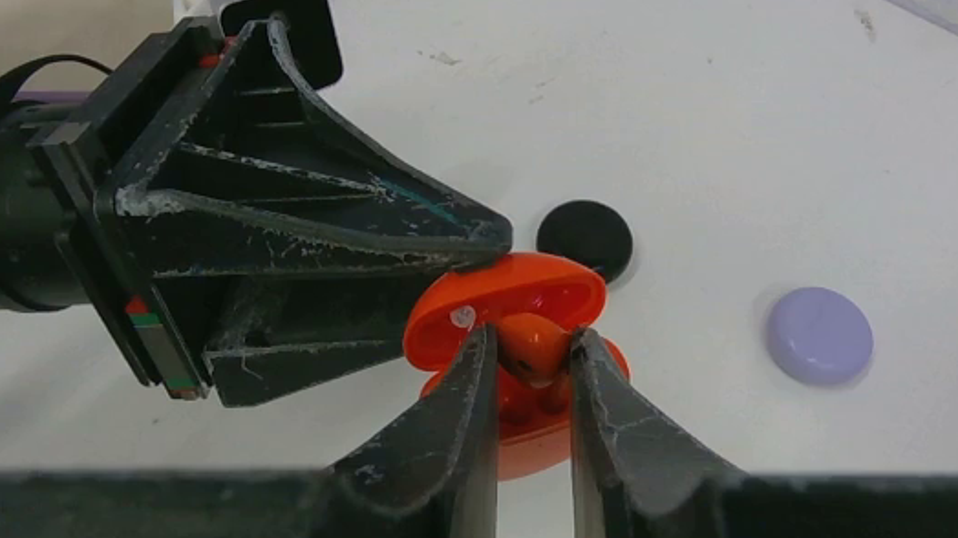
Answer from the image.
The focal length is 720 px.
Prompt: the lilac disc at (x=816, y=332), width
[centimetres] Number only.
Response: 4.8

